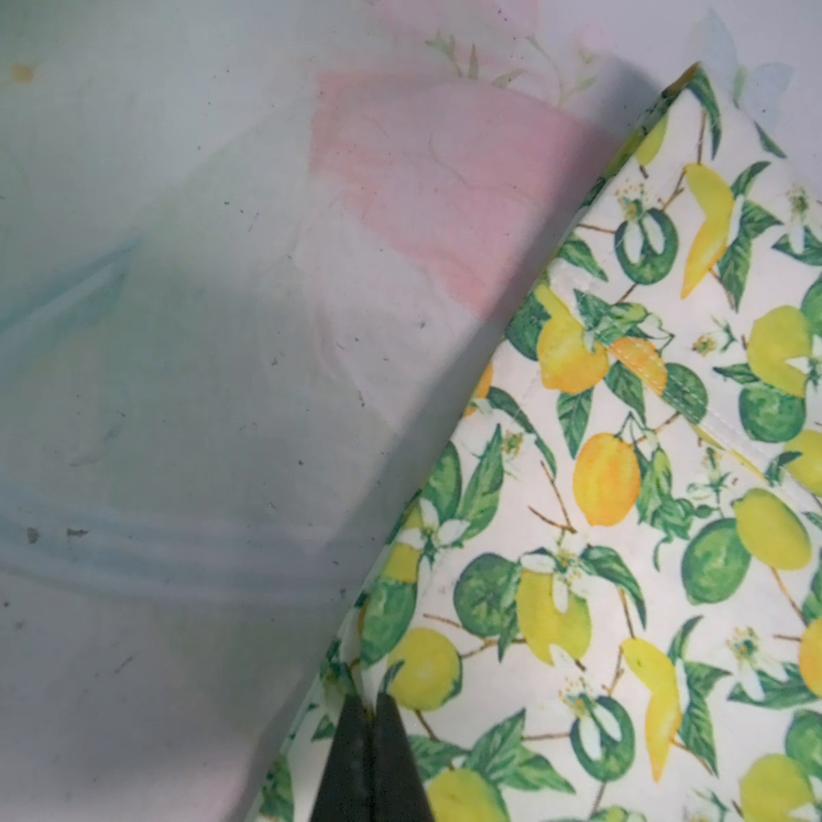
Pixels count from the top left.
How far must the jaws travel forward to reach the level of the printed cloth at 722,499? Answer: Estimated 0.051 m.
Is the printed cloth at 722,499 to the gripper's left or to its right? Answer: Right!
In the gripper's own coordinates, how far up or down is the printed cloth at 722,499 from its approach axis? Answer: Target offset 0.010 m up.
